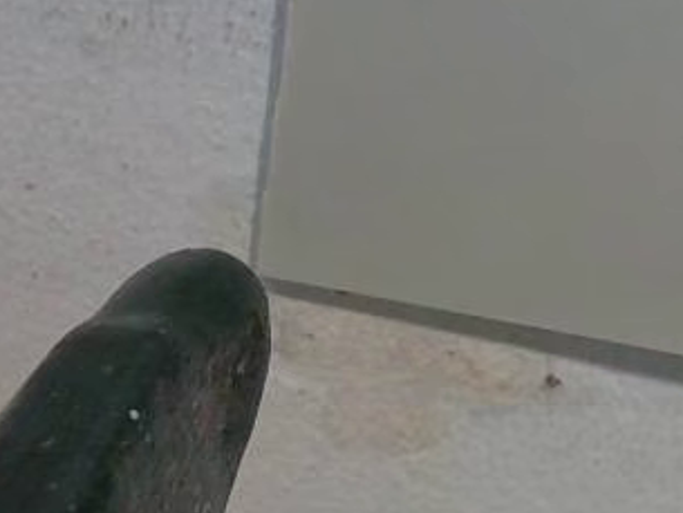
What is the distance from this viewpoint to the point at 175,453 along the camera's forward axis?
0.078 meters

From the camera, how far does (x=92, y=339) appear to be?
0.079m

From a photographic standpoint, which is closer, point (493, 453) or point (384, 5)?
point (384, 5)

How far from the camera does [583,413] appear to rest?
266 mm

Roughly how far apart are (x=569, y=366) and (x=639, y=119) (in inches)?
3.00

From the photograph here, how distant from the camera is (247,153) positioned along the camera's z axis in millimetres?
256

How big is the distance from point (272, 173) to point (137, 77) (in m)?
0.044

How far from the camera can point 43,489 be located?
65 millimetres

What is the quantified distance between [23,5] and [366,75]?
0.093m

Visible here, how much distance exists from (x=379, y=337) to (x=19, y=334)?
4.42 inches

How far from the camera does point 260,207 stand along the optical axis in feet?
0.860

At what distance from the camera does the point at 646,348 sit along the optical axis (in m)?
0.252

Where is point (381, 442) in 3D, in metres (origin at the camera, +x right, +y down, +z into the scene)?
(0.013, 0.058, 0.286)

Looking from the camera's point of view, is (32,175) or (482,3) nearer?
(482,3)

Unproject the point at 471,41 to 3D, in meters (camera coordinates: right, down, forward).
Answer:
(0.033, -0.054, 0.229)

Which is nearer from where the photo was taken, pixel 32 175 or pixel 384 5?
pixel 384 5

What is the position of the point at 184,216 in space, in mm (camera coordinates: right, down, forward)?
(-43, -11, 269)

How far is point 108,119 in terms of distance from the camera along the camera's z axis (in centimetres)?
26.2

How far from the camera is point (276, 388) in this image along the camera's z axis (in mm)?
287

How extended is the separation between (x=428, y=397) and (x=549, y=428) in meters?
0.037

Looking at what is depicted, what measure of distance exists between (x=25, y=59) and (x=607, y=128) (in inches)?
6.18
